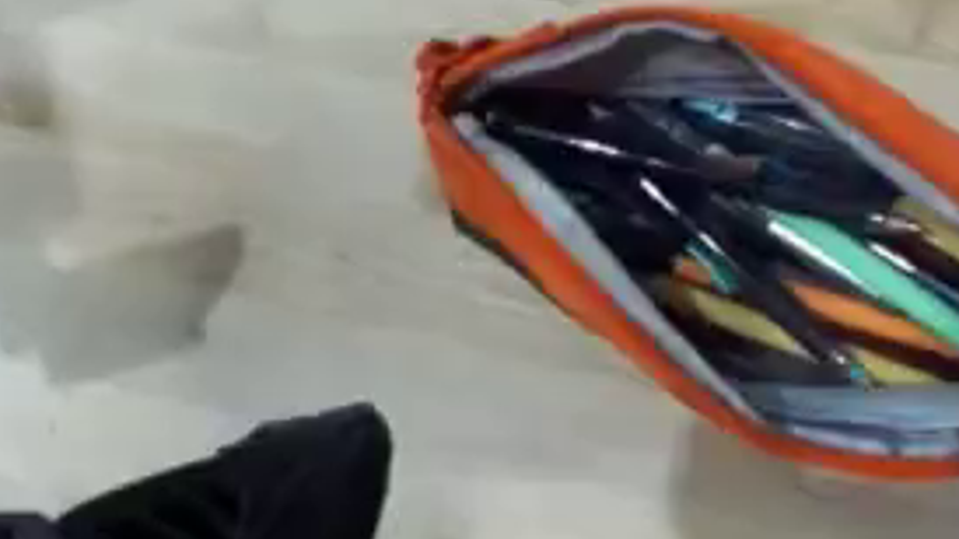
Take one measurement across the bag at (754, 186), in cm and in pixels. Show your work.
True size ≈ 10.7 cm
Edge pixels: (637, 363), (839, 60)
Size in pixels = √((839 - 637)² + (363 - 60)²) = 364 px
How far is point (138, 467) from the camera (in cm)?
49.5
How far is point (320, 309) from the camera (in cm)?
48.6
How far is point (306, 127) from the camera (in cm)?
48.9
